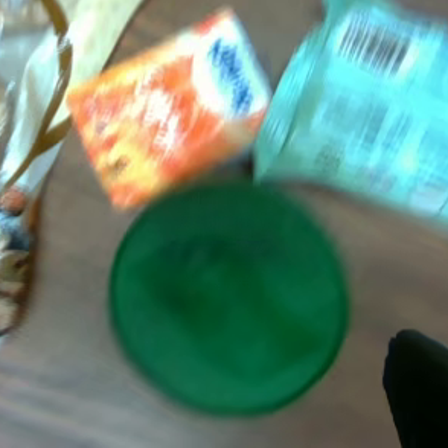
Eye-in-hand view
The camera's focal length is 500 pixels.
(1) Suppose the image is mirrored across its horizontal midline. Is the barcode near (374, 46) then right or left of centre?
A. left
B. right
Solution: B
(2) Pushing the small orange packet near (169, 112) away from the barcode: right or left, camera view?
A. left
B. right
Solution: A
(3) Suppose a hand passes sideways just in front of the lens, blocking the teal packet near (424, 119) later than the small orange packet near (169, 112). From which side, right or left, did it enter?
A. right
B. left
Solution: B
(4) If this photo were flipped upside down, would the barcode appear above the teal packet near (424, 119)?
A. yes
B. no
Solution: B
